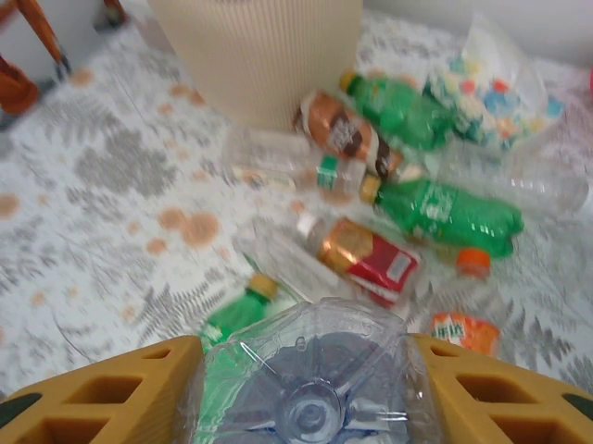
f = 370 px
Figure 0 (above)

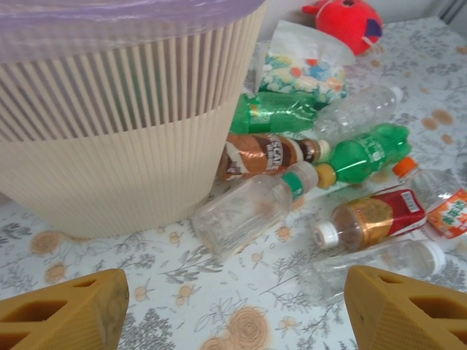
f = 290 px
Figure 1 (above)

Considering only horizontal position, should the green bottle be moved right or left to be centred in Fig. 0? left
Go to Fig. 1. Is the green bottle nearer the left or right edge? right
